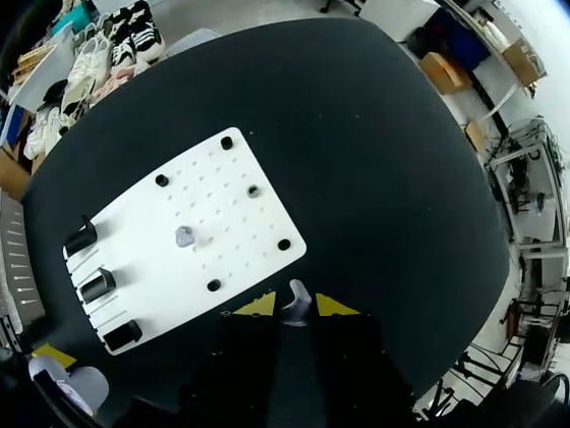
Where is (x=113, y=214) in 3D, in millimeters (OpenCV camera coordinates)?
(-200, 1, 192)

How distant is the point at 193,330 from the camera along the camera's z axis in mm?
196

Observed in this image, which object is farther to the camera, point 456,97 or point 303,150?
point 456,97

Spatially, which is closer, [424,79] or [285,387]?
[285,387]

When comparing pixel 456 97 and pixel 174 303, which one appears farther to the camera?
pixel 456 97

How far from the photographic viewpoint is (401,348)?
0.732 feet

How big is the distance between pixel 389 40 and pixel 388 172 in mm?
332

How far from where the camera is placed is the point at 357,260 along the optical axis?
22.9cm

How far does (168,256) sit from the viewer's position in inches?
7.71

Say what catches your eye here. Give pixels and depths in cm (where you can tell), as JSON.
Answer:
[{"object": "board", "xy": [222, 213], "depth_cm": 20.9}, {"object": "small lavender earbud", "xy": [298, 300]}]

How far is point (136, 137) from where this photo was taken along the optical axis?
0.214 m

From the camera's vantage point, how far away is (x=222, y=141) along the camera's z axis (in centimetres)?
20.6

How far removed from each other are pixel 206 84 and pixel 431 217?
0.358 metres

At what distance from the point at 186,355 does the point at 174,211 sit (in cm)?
16.5

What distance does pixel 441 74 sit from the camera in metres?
1.182

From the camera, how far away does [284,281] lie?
216 mm

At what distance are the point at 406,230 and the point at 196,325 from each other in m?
0.274

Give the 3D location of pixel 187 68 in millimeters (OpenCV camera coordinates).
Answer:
(-144, -208, 235)
